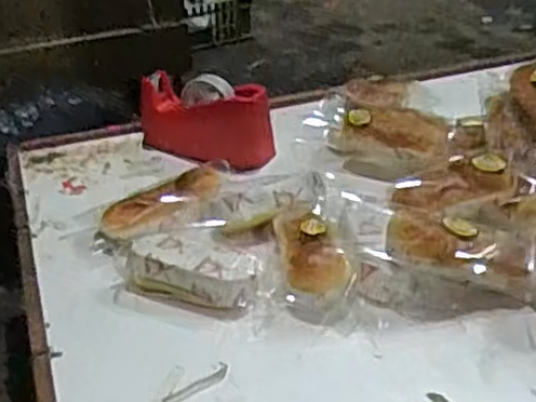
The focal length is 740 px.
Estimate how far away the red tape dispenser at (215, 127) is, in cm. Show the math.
Endpoints: (139, 110), (272, 129)
Physical size ≈ 19.3 cm
Size in pixels = √((272 - 139)² + (129 - 110)²) = 134 px
Distance from the camera = focal length × physical size / size in pixels = 740 × 19.3 / 134 = 106.6 cm
